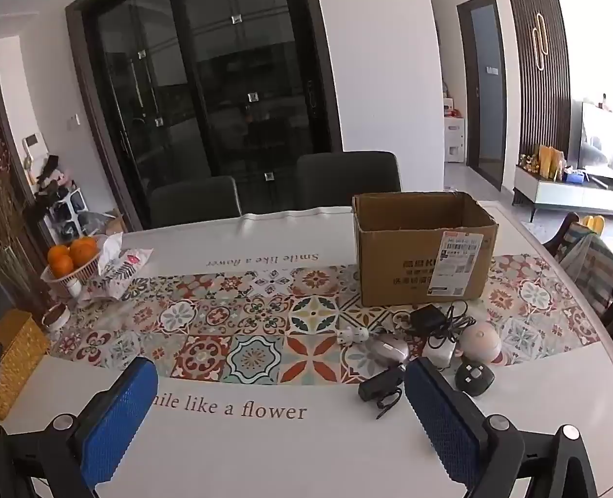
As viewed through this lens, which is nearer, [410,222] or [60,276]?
[410,222]

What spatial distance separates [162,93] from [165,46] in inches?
12.83

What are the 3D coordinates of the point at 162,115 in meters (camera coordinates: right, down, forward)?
(-0.900, -0.887, 1.642)

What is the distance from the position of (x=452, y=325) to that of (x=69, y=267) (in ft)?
2.960

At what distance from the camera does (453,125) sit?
10.721 ft

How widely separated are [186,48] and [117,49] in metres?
0.552

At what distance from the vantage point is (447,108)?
11.225 ft

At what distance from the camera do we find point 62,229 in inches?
66.69

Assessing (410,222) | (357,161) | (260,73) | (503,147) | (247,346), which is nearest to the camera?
(247,346)

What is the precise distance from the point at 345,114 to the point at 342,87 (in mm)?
153

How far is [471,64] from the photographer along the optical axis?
2.732 m

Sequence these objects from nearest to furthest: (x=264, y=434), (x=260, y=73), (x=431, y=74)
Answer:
(x=264, y=434)
(x=431, y=74)
(x=260, y=73)

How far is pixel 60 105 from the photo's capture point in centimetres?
139.4

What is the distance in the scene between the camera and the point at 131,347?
0.489 metres

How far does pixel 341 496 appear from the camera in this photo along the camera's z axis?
0.825 ft

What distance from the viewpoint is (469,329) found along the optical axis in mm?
400

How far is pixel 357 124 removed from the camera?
151.8 centimetres

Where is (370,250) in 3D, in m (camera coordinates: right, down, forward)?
(0.096, 0.002, 0.448)

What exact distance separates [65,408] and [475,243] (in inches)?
30.28

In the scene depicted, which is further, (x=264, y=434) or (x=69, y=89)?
(x=69, y=89)

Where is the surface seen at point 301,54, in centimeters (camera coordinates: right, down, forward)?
(-0.4, -108.5, 141.1)

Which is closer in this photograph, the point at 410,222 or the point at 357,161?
the point at 410,222

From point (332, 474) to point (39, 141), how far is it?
8.568 feet
